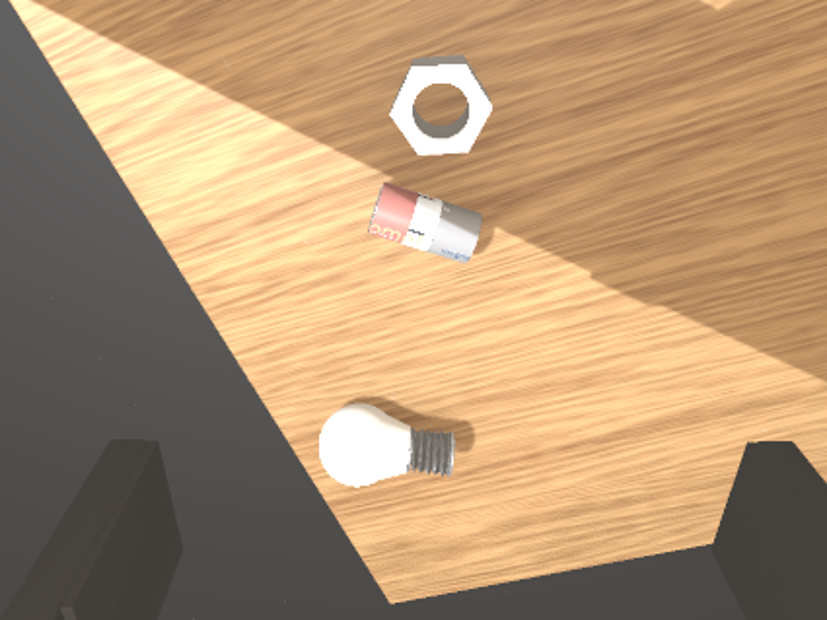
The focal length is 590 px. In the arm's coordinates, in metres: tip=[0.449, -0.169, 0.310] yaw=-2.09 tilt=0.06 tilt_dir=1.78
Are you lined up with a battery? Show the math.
Battery: at (425, 222)
Where the gripper would land: (441, 101)
Gap right in the picture ≈ -0.006 m
Gap up in the picture ≈ -0.050 m
Picture right, in the arm's axes = (cos(yaw), sin(yaw)) = (cos(-2.09), sin(-2.09)) = (-0.496, -0.868)
Picture up, in the arm's axes = (-sin(yaw), cos(yaw)) = (0.868, -0.496)
Move = gap right × picture right + gap up × picture up = -0.006 × (-0.496, -0.868) + (-0.050) × (0.868, -0.496) = (-0.040, 0.030) m
New position = tip + move = (0.449, -0.169) + (-0.040, 0.030) = (0.409, -0.139) m
Distance to move = √((-0.040)² + 0.030²) = 0.050 m
Lined up (within 0.02 m)? 0.050 ≥ 0.02, so no
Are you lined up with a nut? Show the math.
Nut: at (446, 133)
Where the gripper would land: (441, 101)
Gap right in the picture ≈ 0.003 m
Gap up in the picture ≈ -0.011 m
Picture right, in the arm's axes = (cos(yaw), sin(yaw)) = (cos(-2.09), sin(-2.09)) = (-0.496, -0.868)
Picture up, in the arm's axes = (-sin(yaw), cos(yaw)) = (0.868, -0.496)
Move = gap right × picture right + gap up × picture up = 0.003 × (-0.496, -0.868) + (-0.011) × (0.868, -0.496) = (-0.011, 0.003) m
New position = tip + move = (0.449, -0.169) + (-0.011, 0.003) = (0.438, -0.166) m
Distance to move = √((-0.011)² + 0.003²) = 0.011 m
Lined up (within 0.02 m)? 0.011 < 0.02, so yes
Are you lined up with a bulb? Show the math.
Bulb: at (380, 447)
Where the gripper would land: (441, 101)
Gap right in the picture ≈ -0.028 m
Gap up in the picture ≈ -0.184 m
Picture right, in the arm's axes = (cos(yaw), sin(yaw)) = (cos(-2.09), sin(-2.09)) = (-0.496, -0.868)
Picture up, in the arm's axes = (-sin(yaw), cos(yaw)) = (0.868, -0.496)
Move = gap right × picture right + gap up × picture up = -0.028 × (-0.496, -0.868) + (-0.184) × (0.868, -0.496) = (-0.146, 0.116) m
New position = tip + move = (0.449, -0.169) + (-0.146, 0.116) = (0.303, -0.053) m
Distance to move = √((-0.146)² + 0.116²) = 0.186 m
Lined up (within 0.02 m)? 0.186 ≥ 0.02, so no
